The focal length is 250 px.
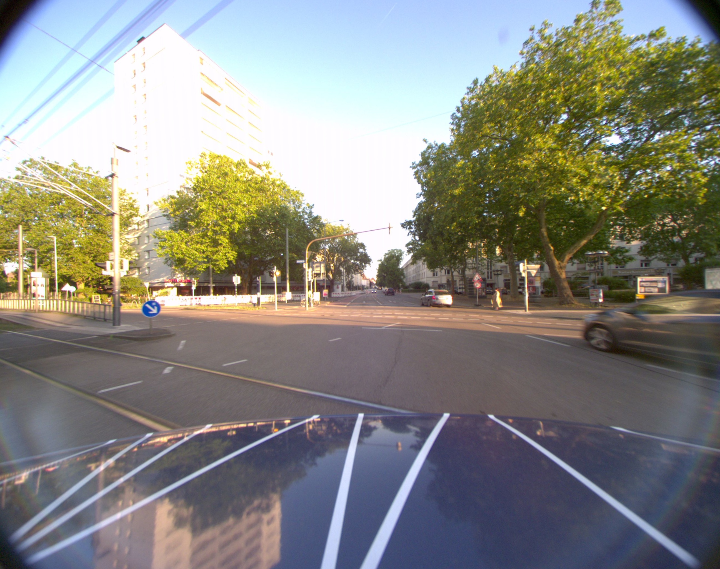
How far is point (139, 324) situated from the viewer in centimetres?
1333

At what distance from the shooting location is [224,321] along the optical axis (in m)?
14.5

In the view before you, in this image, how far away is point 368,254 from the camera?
57363mm

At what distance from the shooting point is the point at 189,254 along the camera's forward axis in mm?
29402

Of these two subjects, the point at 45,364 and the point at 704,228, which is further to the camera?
the point at 704,228

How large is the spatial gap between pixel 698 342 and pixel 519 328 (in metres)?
6.45

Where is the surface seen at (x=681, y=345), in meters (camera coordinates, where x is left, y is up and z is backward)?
(-5.31, -0.96, -4.19)

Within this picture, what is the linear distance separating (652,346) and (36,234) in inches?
2330

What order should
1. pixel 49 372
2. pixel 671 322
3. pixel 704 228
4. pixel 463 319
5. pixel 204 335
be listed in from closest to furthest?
pixel 671 322
pixel 49 372
pixel 204 335
pixel 463 319
pixel 704 228

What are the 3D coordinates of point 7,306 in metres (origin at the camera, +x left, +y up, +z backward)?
(29.68, -1.61, -21.17)

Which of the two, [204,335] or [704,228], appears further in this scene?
[704,228]

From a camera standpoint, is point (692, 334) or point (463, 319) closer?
point (692, 334)

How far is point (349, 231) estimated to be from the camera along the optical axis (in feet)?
201

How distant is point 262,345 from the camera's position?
7668 millimetres

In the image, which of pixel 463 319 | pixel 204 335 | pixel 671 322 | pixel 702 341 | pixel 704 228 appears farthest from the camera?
pixel 704 228

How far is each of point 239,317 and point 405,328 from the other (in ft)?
37.9

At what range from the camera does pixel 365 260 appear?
56.9m

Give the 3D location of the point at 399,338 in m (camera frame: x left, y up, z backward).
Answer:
(-1.26, -1.67, -8.32)

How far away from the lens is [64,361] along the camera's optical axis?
6.33 m

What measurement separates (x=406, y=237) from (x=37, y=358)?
30633mm

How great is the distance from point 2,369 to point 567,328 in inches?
681

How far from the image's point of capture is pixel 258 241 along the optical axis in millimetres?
36040

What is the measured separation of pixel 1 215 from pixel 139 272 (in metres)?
16.2
